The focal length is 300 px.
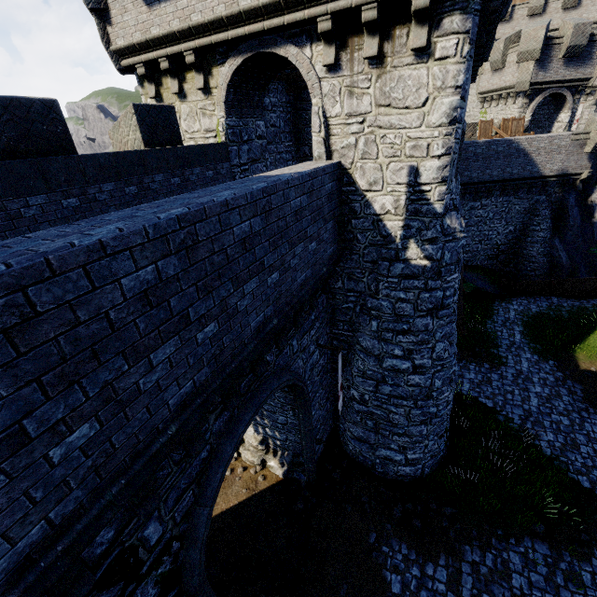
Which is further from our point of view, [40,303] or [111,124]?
[111,124]

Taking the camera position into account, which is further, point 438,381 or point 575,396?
point 575,396

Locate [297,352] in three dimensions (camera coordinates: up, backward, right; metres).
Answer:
(-1.54, -8.56, -0.04)

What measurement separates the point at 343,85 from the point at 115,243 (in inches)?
277

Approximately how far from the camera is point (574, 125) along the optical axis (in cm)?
3294

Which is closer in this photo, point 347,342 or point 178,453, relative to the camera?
point 178,453

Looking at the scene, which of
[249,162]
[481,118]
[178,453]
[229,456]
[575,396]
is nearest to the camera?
[178,453]

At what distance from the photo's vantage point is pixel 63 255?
8.25 feet

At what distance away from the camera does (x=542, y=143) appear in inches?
786

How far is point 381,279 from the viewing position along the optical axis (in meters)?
9.11

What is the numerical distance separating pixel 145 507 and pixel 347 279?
7.58 meters

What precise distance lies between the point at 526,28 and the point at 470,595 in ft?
104

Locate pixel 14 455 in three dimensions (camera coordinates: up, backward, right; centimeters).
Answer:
(-127, -241, -230)

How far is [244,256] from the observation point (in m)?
4.81

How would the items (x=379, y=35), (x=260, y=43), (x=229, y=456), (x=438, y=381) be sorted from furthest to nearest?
(x=438, y=381)
(x=260, y=43)
(x=379, y=35)
(x=229, y=456)

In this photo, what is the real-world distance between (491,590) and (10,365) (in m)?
12.5

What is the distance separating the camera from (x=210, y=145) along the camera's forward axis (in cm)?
859

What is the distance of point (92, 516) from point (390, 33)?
958 cm

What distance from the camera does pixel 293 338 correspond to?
8.18 m

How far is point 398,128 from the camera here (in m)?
7.20

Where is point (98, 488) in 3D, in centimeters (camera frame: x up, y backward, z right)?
(-198, -312, -209)

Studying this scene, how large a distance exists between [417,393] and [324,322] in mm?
3786

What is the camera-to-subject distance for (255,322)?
538 cm
